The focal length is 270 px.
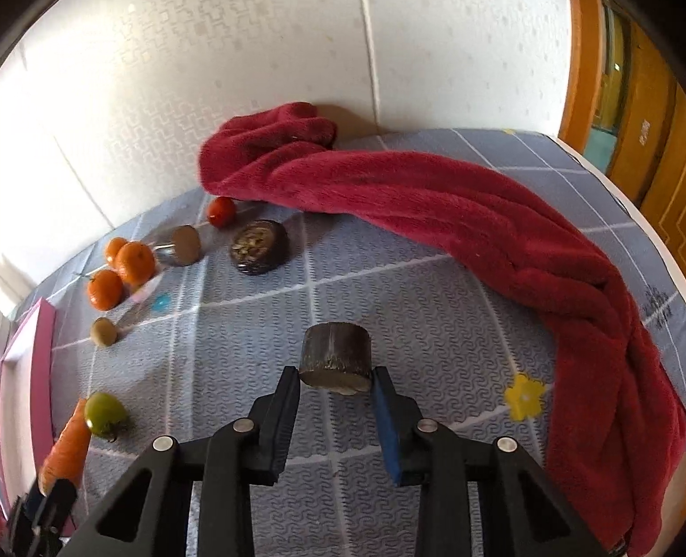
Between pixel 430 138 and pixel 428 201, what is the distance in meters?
0.194

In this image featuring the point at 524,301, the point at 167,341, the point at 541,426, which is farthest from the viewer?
the point at 167,341

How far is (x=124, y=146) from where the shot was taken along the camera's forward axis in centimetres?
22.1

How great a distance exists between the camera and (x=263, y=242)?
176 mm

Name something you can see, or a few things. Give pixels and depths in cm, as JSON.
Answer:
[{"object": "short dark cylindrical chunk", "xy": [336, 358], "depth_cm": 10.9}, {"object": "grey patterned cloth", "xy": [429, 311], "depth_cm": 15.4}]

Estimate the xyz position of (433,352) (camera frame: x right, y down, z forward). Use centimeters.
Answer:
(4.9, 4.0, 13.8)

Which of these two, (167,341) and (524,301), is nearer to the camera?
(524,301)

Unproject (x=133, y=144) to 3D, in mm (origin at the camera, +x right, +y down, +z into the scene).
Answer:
(-249, -170, 225)

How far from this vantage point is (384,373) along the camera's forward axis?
4.29 inches

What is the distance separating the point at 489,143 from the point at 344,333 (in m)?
0.324

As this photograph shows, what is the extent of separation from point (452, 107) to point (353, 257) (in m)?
0.282

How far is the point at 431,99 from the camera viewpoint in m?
0.283

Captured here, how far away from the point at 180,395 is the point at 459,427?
16.2 centimetres

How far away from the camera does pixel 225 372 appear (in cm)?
14.5

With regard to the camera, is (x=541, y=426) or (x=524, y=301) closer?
(x=541, y=426)

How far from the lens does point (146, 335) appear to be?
0.167 meters

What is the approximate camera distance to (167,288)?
0.638ft

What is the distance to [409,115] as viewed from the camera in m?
0.299
